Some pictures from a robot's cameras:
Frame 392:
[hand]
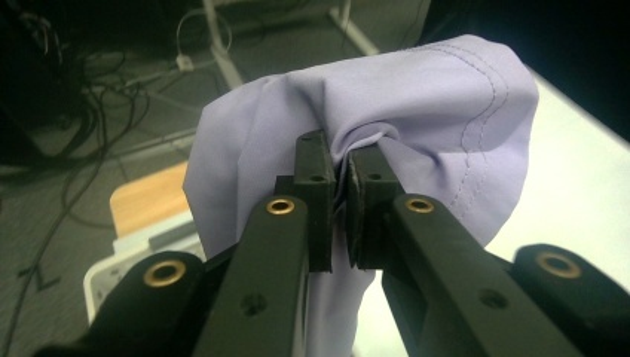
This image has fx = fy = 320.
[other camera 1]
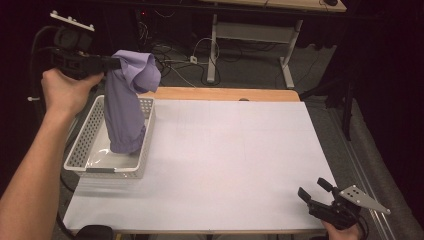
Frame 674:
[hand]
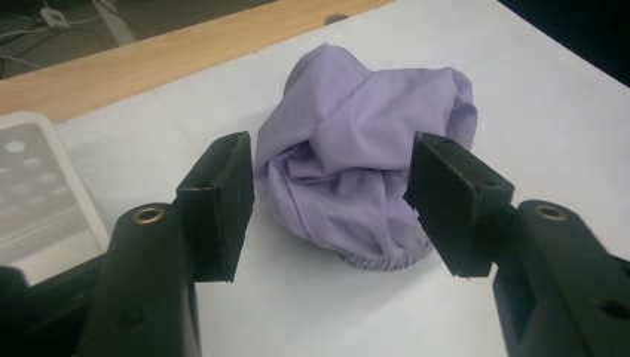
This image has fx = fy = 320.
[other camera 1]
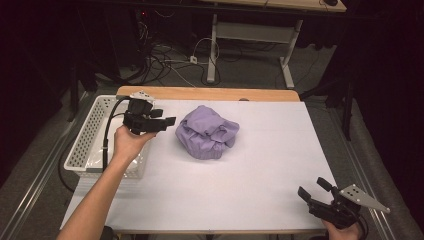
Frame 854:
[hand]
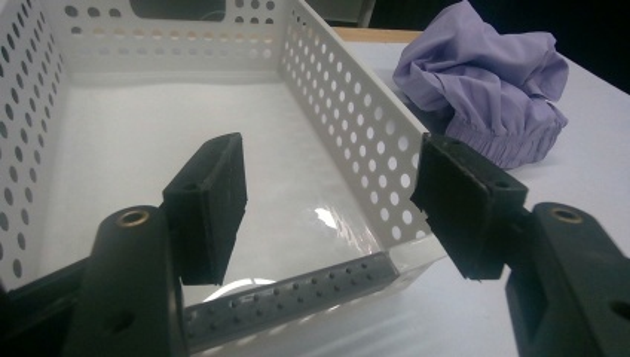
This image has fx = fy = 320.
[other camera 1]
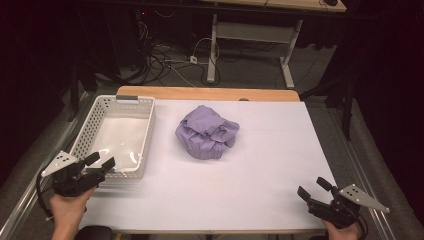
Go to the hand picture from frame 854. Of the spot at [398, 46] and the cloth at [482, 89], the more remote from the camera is the spot at [398, 46].
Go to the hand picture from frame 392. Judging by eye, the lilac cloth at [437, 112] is 11cm from the camera.
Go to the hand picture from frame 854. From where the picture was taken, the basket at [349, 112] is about 24cm away.
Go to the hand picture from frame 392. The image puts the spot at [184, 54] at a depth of 166cm.
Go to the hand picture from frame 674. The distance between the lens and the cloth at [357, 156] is 20cm.
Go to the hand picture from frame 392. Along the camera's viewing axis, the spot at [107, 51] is 155cm out.
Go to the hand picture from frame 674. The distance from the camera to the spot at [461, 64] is 41cm.
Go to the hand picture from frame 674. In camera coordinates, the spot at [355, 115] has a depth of 20cm.
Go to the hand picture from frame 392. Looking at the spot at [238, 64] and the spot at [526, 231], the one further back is the spot at [238, 64].
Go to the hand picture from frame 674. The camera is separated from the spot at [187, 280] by 6cm.
